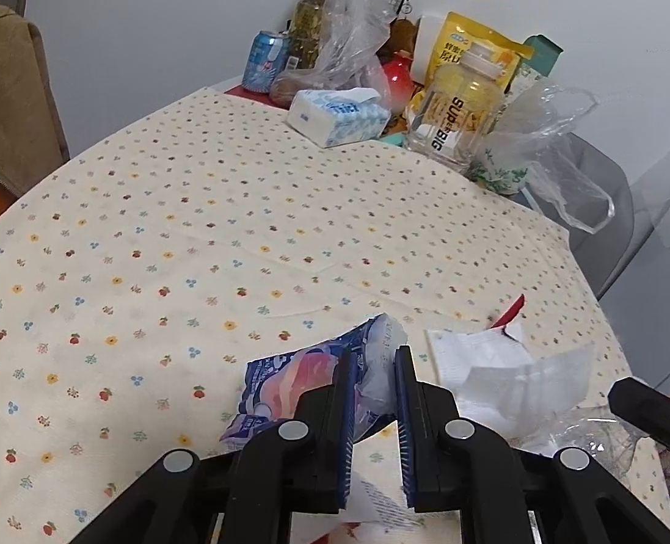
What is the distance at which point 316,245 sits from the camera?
1.105ft

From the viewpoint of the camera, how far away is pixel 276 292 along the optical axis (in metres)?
0.278

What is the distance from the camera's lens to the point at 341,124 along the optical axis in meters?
0.491

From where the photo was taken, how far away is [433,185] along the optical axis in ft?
1.753

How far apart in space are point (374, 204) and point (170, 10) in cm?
100.3

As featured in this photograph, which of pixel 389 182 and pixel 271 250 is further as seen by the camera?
pixel 389 182

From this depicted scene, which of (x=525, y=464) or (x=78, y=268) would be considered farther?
(x=78, y=268)

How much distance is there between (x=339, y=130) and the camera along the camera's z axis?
1.636 feet

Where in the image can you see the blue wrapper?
(300, 386)

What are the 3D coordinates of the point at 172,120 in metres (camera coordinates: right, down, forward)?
(-0.221, -0.198, 0.440)

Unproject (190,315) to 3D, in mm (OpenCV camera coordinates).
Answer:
(-97, 29, 238)

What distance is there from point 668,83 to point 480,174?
93.1cm

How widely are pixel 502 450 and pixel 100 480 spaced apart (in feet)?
0.599

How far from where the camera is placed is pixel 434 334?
295 millimetres

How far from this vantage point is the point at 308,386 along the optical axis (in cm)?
13.3

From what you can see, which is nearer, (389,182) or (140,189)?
(140,189)

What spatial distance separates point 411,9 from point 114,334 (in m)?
0.978

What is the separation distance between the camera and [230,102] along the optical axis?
0.540m
